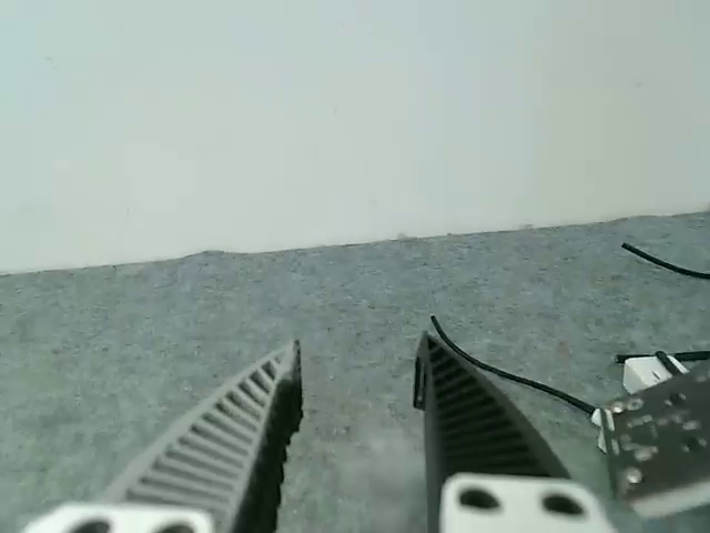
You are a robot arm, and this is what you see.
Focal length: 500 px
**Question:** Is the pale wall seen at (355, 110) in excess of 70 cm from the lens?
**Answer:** Nope.

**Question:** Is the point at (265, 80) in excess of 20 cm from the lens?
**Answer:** Yep.

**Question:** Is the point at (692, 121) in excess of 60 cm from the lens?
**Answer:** Nope.

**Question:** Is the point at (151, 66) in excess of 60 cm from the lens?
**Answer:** Nope.

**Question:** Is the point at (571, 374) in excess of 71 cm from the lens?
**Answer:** Nope.

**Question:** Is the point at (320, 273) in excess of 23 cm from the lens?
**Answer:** Yep.

